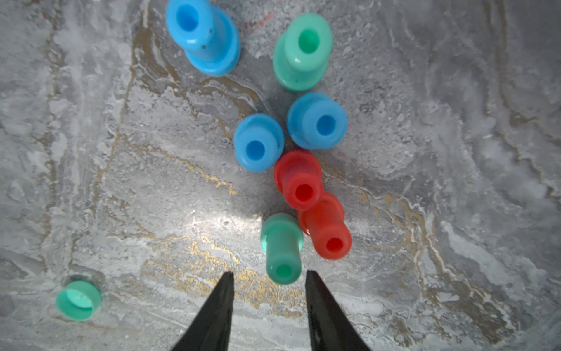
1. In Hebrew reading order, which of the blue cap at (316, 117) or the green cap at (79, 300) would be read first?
the blue cap
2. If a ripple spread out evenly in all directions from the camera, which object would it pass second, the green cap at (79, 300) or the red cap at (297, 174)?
the green cap
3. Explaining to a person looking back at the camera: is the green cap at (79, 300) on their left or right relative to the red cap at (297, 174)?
right
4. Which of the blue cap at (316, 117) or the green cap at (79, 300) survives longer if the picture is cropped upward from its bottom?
the blue cap
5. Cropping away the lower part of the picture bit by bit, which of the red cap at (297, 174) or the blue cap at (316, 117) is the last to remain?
the blue cap
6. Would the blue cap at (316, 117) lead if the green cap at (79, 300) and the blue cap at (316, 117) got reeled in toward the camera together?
yes
